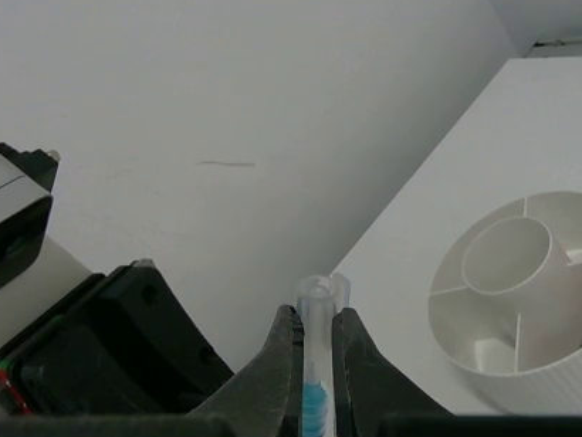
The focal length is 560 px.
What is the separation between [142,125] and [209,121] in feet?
0.255

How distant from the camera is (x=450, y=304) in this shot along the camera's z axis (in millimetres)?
405

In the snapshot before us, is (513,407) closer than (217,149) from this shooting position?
Yes

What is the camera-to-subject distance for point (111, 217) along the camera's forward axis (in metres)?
0.662

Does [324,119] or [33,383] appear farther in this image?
[324,119]

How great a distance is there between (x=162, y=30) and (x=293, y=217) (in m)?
0.279

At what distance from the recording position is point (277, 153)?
0.723 m

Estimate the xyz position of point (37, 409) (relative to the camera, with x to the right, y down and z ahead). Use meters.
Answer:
(-0.081, 0.061, 0.182)

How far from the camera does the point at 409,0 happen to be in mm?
747

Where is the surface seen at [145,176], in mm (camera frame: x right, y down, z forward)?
(-169, -49, 667)

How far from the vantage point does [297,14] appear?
0.693 m

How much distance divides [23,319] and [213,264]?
0.530 meters

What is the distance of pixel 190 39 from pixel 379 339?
397 mm

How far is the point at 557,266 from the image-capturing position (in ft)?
1.078

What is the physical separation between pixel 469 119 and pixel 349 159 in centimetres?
16.6

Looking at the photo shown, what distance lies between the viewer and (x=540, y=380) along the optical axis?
1.029 feet

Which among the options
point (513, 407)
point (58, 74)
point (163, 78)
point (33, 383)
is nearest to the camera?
point (33, 383)

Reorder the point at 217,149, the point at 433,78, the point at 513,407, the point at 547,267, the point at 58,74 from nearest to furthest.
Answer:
the point at 547,267 → the point at 513,407 → the point at 58,74 → the point at 217,149 → the point at 433,78

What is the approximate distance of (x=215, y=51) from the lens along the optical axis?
666mm

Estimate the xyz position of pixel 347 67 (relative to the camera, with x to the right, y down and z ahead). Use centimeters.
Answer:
(7.4, -19.8, 73.4)

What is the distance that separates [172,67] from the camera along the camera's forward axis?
2.137 feet

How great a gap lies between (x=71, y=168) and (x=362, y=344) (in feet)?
1.927
